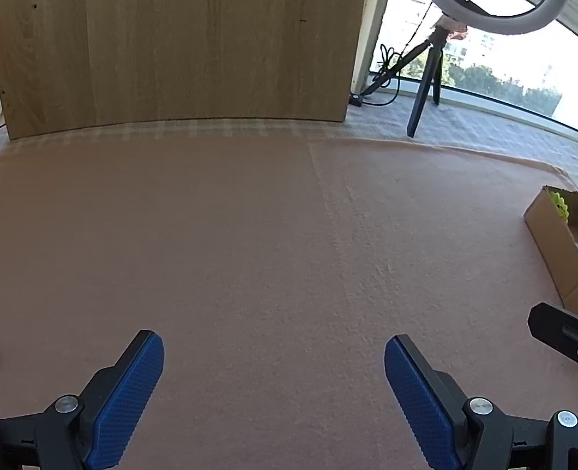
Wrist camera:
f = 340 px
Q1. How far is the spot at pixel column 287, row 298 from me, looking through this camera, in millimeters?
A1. Looks like 301 mm.

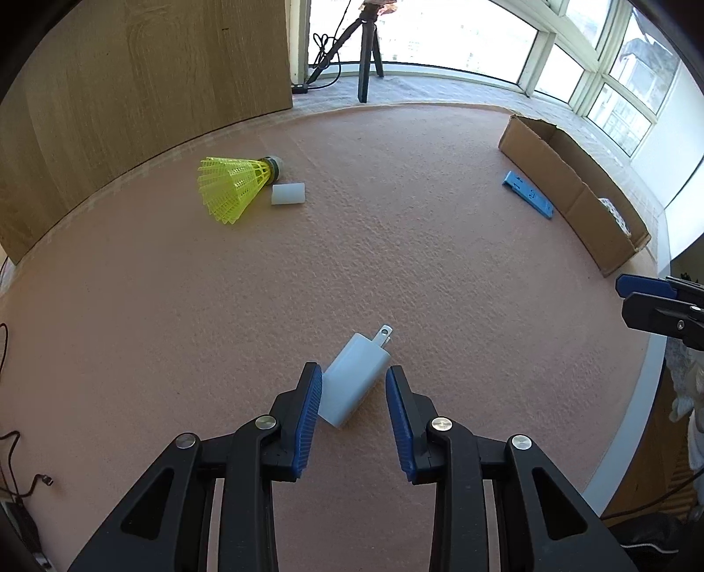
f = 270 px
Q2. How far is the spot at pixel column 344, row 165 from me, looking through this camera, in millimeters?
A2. Looks like 270 mm.

